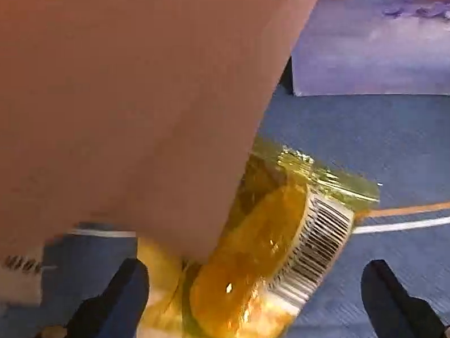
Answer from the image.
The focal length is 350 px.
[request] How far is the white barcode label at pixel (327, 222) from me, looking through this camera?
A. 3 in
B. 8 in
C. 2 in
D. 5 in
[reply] D
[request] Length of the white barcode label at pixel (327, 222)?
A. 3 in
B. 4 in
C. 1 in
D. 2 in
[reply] D
